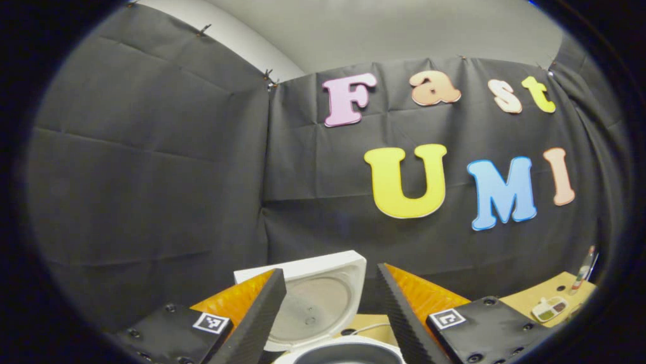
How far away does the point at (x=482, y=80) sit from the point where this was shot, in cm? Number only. 74.5
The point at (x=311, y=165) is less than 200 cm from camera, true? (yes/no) yes
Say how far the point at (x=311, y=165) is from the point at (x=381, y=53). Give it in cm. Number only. 257.6
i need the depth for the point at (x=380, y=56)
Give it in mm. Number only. 2404
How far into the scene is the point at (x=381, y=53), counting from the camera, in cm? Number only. 231.8
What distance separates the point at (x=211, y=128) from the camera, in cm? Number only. 82.6
